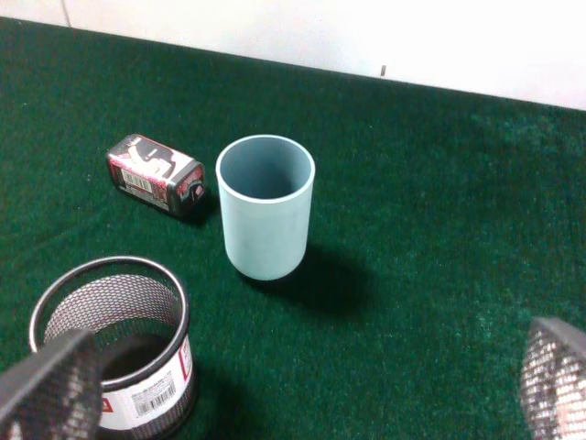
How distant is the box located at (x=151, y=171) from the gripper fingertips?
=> 391 mm
